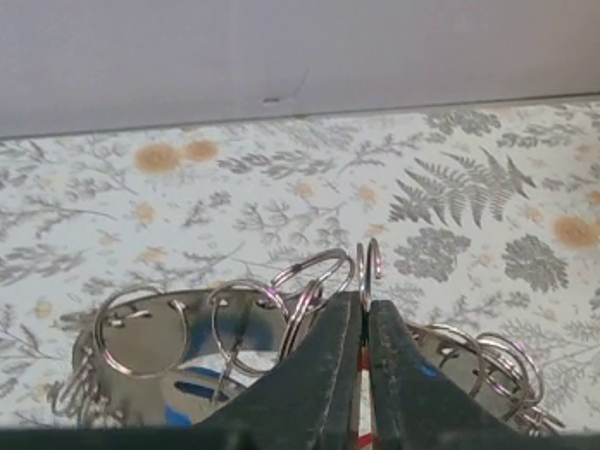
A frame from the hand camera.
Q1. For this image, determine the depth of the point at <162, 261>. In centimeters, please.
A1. 55.7 centimeters

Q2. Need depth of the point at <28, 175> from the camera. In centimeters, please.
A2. 61.7 centimeters

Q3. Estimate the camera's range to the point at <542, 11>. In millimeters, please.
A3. 668 millimeters

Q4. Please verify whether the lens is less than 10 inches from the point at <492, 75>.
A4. no

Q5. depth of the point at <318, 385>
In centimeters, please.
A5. 9.5 centimeters

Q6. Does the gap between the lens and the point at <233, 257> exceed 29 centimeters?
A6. yes

